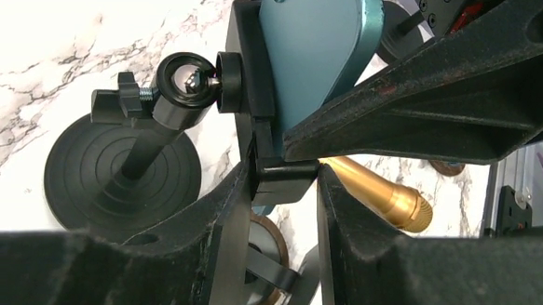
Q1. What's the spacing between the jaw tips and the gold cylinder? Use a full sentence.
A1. Right now, the gold cylinder is 0.270 m from the gripper tips.

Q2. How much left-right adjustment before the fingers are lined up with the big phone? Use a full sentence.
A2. I need to move sideways to line up with the big phone, and the move is 0.013 m right.

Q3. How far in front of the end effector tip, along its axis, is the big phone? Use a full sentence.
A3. The gripper's remaining advance to be level with the big phone is 0.014 m.

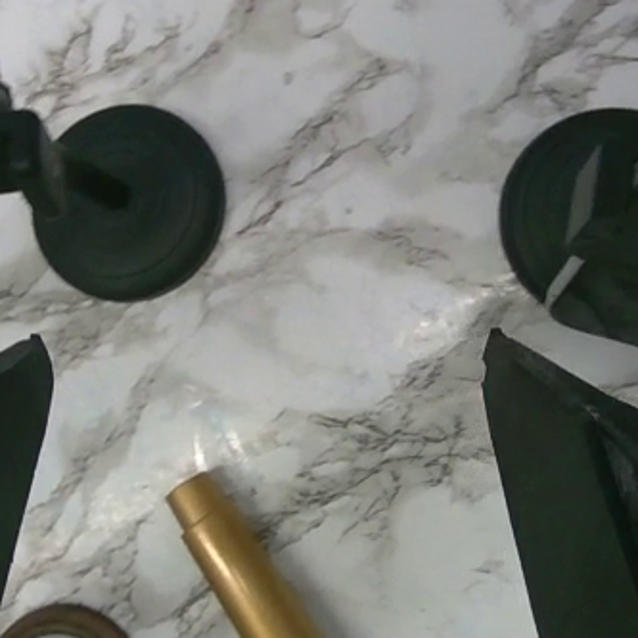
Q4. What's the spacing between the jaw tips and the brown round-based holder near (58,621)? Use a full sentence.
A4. Right now, the brown round-based holder is 0.325 m from the gripper tips.

